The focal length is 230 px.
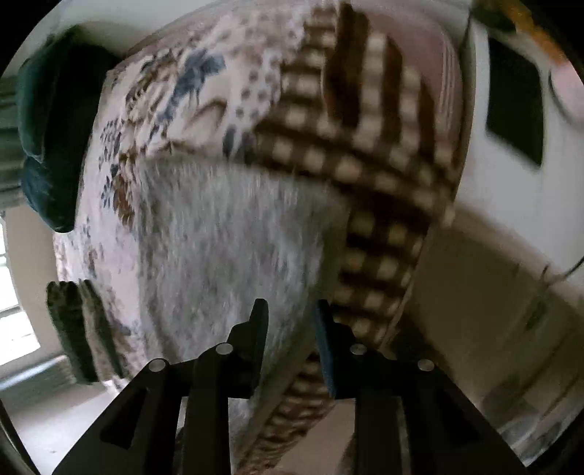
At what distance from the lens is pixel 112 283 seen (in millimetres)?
384

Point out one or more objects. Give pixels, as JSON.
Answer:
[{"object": "dark green pillow", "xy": [47, 128]}, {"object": "brown checked blanket", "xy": [365, 164]}]

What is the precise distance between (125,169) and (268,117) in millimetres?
298

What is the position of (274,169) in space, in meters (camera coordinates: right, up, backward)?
(-0.013, 0.068, -0.195)

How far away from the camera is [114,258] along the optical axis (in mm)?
360

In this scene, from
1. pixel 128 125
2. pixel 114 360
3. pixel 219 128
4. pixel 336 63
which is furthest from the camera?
pixel 114 360

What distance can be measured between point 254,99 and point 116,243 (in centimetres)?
36.6

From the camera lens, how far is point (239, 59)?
7.41 inches

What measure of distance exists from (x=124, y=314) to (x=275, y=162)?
0.449m

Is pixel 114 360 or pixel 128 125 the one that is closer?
pixel 128 125

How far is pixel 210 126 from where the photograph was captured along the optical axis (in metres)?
0.217

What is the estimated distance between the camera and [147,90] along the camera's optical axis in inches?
10.69

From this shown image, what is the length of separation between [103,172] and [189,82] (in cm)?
32.2

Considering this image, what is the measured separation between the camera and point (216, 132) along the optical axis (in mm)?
214

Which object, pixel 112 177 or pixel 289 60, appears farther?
pixel 112 177

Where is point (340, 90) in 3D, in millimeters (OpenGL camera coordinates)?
(45, 133, -158)

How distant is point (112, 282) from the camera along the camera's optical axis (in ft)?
1.264

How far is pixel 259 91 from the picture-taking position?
7.35 inches
